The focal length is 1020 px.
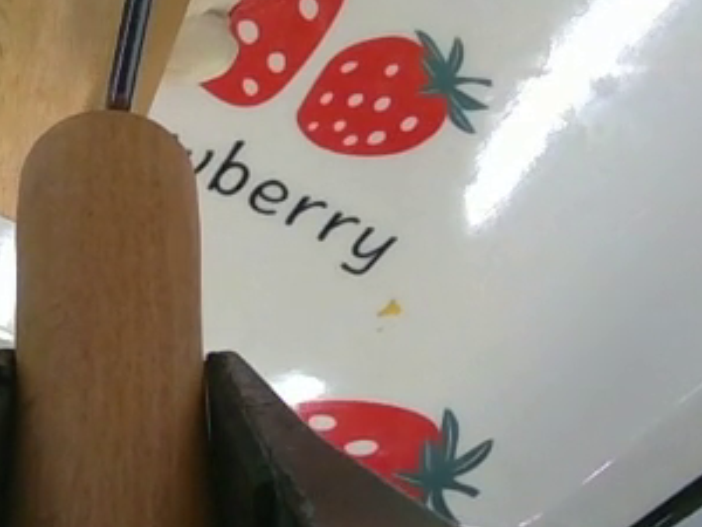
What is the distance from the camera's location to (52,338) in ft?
0.424

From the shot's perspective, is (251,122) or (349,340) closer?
(251,122)

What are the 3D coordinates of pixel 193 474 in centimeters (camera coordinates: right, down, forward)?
(-1.9, 2.6, 12.2)

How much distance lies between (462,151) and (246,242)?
6.1 centimetres

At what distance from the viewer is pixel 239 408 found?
0.118m

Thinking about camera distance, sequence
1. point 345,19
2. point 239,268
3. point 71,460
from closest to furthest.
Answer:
point 71,460, point 345,19, point 239,268

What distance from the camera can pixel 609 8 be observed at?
24.1 cm

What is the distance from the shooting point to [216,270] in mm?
281

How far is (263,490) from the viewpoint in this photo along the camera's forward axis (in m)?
0.103

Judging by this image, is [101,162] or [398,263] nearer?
[101,162]

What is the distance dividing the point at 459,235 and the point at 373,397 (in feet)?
0.206

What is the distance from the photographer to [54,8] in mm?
176

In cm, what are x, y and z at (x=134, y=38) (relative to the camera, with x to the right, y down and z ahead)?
(-3.6, -3.8, 16.6)

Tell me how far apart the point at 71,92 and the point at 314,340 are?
13.1cm

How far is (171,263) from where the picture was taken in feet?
0.466

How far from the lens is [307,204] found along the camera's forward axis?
0.269 metres

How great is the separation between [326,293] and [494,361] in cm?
5.4

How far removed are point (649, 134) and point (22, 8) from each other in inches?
6.09

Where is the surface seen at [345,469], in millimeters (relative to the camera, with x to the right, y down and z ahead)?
(-1, 20, 100)

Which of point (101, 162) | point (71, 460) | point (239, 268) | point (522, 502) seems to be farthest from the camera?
point (522, 502)

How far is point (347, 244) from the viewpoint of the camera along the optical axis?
278 mm

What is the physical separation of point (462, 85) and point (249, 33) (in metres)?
0.052

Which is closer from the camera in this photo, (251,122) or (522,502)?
(251,122)
